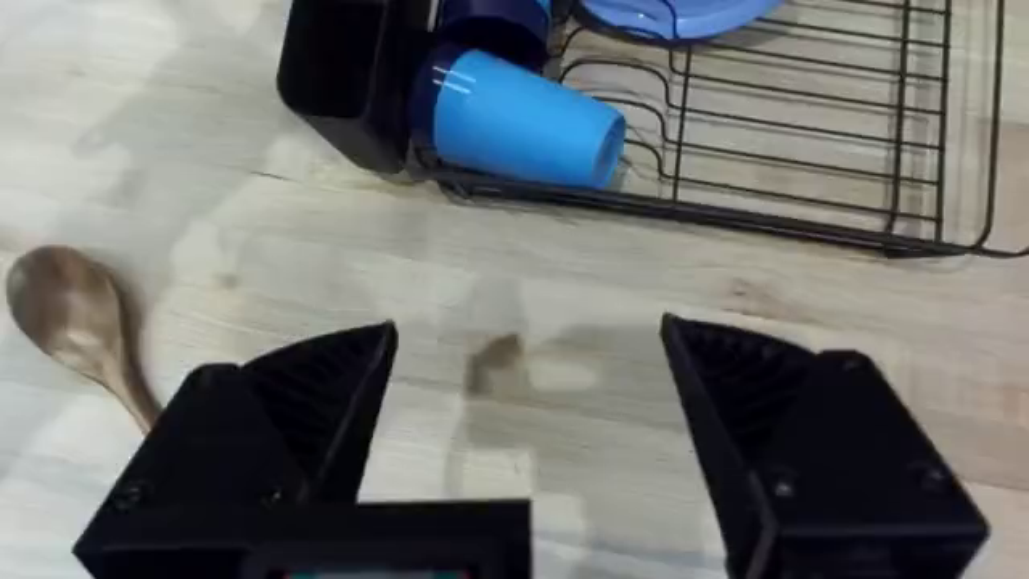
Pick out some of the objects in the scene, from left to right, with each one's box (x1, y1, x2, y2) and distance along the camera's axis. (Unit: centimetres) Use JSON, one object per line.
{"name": "wooden spoon", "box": [6, 246, 159, 433], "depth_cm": 42.2}
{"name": "black utensil holder", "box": [278, 0, 429, 174], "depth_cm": 38.4}
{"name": "black wire dish rack", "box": [410, 0, 1029, 257], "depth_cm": 45.1}
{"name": "blue cup", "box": [410, 45, 625, 188], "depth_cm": 35.0}

